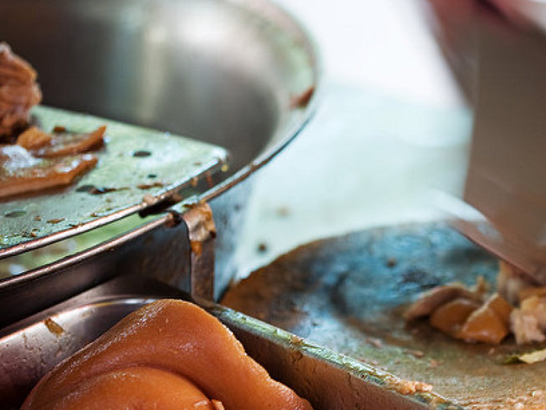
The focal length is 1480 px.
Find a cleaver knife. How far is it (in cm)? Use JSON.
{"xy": [518, 141], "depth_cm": 104.4}
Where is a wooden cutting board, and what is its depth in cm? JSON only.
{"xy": [463, 373], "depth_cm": 96.8}
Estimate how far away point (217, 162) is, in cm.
98.6
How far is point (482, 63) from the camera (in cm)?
105.9
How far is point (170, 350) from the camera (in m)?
0.817
